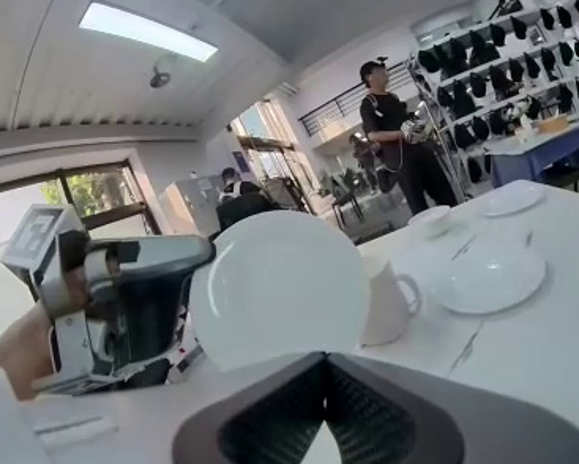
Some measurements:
Prompt: ok so point <357, 308> and point <540, 133>, which one is further away from the camera in this shot
Response: point <540, 133>

Prompt: Find the distance between point <540, 133> and point <425, 254>. Measure in cm. Leave out the unit.
Response: 191.8

Prompt: Looking at this photo, what's the depth of point <218, 294> in cm? Leave out the unit.
Response: 20.4

Prompt: Tell me how far into the scene point <551, 242> sits, measured from the camera. Measure in cm. Leave out the unit.
Response: 21.9

